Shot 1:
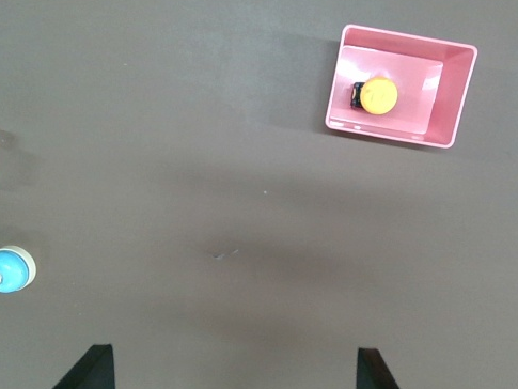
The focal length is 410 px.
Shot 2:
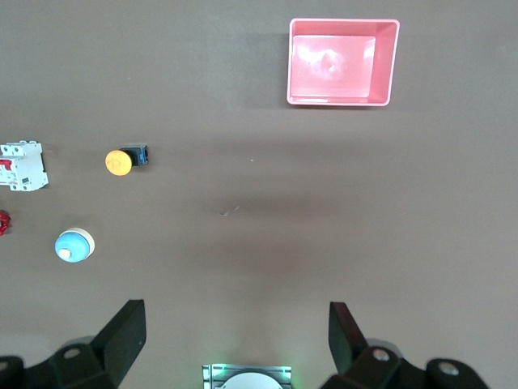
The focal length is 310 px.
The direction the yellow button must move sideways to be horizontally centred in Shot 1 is left.
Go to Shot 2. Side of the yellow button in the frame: left.
